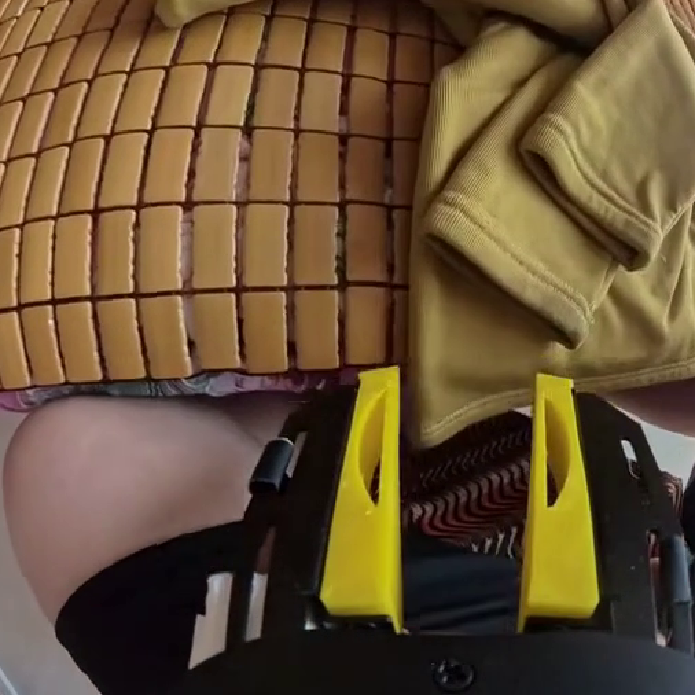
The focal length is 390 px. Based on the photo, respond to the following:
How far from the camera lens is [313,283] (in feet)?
0.721

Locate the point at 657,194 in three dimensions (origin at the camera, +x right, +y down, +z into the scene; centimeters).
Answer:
(20.5, -11.4, 19.8)

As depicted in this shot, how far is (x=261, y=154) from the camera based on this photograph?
0.214m

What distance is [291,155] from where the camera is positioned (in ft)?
0.711

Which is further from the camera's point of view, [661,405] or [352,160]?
[661,405]

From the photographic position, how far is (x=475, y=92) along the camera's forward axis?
0.667 ft

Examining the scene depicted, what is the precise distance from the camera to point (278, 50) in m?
0.215

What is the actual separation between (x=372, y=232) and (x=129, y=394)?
0.584ft

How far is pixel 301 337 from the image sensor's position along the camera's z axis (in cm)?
22.4

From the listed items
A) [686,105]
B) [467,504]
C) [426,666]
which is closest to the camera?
[426,666]

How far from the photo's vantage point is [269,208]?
8.43 inches

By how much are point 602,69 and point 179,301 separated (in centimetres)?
29.6

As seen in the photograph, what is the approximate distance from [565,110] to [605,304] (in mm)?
140

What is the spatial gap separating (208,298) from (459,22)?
251 mm

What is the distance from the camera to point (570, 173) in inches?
7.59

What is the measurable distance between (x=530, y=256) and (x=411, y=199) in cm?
8.0

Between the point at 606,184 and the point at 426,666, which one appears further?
the point at 606,184

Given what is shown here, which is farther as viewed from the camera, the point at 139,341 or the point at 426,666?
the point at 139,341

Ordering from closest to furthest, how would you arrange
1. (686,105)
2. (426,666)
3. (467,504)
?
(426,666)
(686,105)
(467,504)

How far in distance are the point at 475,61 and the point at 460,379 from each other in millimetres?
206

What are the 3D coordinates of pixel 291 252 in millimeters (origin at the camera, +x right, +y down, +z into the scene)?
(-32, -53, 218)

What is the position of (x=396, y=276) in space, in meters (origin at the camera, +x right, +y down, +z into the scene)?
(0.027, -0.042, 0.226)

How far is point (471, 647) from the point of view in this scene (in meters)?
0.045
